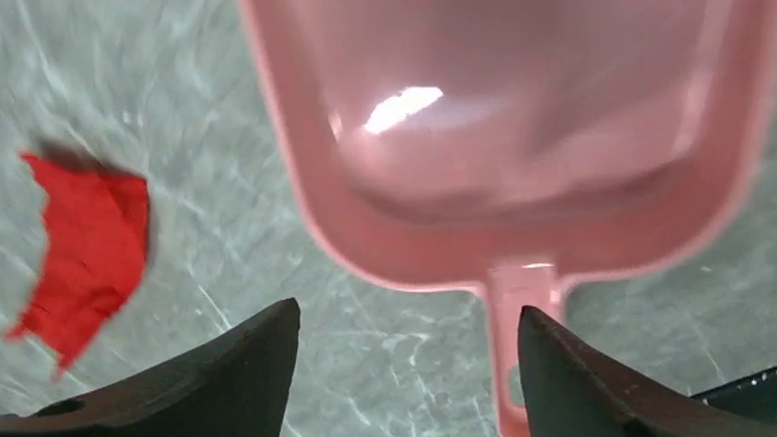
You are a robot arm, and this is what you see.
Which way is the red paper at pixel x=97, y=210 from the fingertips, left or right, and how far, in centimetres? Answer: The lateral offset of the red paper at pixel x=97, y=210 from the gripper fingertips is 11.9 cm left.
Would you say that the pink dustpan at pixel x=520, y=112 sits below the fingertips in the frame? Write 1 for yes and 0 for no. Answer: 0.
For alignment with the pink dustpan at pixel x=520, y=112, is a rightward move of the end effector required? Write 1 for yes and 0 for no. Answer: 1
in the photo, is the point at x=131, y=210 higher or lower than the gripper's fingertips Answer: In the photo, the point at x=131, y=210 appears higher than the gripper's fingertips.
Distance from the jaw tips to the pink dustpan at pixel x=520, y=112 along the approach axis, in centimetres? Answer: In the pointing direction, the distance still to close between the jaws and the pink dustpan at pixel x=520, y=112 is 6.5 cm.
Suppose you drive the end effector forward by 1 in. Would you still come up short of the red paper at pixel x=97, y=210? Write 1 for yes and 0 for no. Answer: 1
